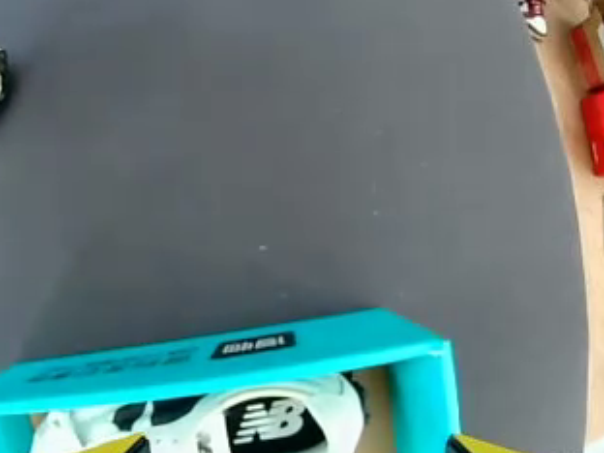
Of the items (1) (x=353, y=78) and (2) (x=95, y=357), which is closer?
(2) (x=95, y=357)

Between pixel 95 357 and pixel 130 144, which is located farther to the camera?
pixel 130 144

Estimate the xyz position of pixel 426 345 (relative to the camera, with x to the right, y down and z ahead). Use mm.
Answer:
(67, 62, 205)

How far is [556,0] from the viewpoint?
1209 millimetres

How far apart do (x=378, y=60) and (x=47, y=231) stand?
0.35 m

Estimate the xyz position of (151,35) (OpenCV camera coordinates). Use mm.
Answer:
(-144, -191, 353)

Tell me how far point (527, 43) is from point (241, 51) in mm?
309

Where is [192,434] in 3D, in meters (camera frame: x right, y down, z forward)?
(-0.070, 0.130, 0.228)

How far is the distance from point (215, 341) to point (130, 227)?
0.13 metres

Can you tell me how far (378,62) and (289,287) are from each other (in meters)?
0.22

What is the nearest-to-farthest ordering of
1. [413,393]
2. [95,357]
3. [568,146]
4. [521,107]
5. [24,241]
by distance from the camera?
1. [413,393]
2. [95,357]
3. [24,241]
4. [521,107]
5. [568,146]

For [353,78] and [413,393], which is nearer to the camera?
[413,393]

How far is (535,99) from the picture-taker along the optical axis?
372 mm

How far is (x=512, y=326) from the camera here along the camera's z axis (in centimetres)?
35.1

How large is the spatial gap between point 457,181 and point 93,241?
334 millimetres

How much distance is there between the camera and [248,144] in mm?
349

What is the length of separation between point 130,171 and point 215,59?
129 mm

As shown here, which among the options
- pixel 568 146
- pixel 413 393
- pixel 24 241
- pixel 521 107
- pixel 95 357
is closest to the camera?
pixel 413 393

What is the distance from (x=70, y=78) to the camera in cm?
34.5

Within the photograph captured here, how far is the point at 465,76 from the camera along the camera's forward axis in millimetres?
368

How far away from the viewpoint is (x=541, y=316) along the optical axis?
353 mm

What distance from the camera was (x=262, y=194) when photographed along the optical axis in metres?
0.35

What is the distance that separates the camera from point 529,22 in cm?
116.2
